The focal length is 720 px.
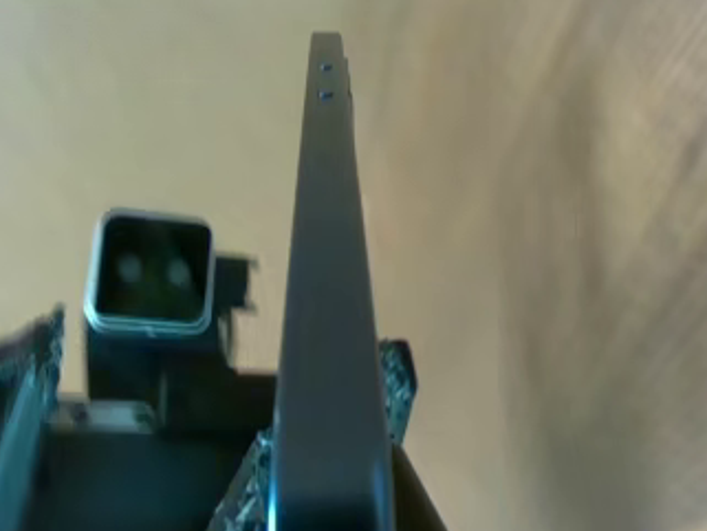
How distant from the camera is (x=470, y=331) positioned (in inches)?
20.23

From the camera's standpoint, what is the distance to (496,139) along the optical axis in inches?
16.80

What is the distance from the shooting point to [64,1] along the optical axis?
433mm

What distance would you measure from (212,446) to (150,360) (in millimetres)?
41

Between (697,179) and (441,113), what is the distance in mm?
235

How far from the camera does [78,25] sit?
0.45 m

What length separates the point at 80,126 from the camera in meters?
0.52

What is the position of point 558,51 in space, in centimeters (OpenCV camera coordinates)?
(10.3, -10.8, 35.3)

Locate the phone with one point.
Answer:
(324, 267)

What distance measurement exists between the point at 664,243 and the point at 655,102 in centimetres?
6.1

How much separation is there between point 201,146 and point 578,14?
0.33 m

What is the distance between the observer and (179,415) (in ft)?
0.78

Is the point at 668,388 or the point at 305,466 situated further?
the point at 668,388

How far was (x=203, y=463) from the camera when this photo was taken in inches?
9.17

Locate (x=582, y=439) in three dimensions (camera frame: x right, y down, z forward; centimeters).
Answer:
(12.5, 9.5, 39.9)

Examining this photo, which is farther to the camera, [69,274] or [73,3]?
[69,274]

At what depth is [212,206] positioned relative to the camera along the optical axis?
0.64 m

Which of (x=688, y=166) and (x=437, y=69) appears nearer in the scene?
(x=688, y=166)
